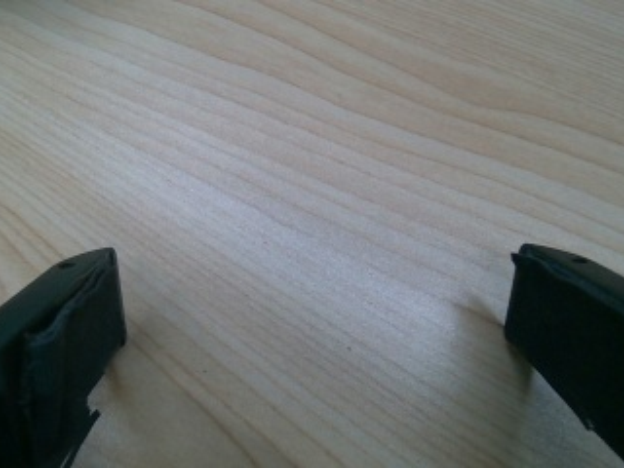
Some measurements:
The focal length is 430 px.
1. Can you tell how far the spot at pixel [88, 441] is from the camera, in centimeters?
That's 8.4 centimeters.
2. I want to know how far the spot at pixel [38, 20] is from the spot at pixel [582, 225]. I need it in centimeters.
About 18.4 centimeters.
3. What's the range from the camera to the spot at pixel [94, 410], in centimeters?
Its depth is about 8.7 centimeters.
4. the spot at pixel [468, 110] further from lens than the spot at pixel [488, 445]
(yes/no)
Yes.
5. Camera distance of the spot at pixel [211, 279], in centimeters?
Maybe 10.3 centimeters.
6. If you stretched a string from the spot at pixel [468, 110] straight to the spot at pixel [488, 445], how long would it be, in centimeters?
Roughly 9.3 centimeters in a straight line.
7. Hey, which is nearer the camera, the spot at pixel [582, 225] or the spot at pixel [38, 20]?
The nearer one is the spot at pixel [582, 225].
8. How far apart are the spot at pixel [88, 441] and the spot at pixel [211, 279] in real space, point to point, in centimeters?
Best guess: 4.3 centimeters.
